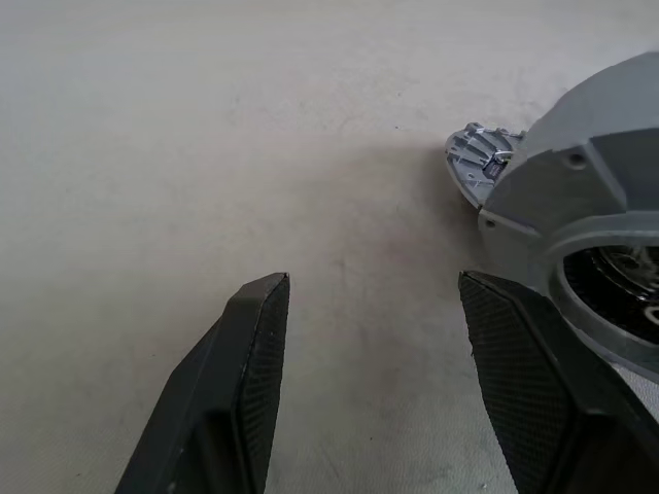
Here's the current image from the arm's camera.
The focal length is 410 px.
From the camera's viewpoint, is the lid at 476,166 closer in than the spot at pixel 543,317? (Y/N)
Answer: N
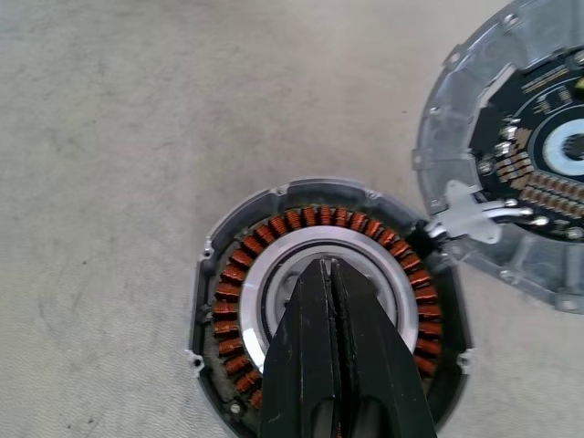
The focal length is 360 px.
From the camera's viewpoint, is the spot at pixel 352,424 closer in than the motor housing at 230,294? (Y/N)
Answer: Y
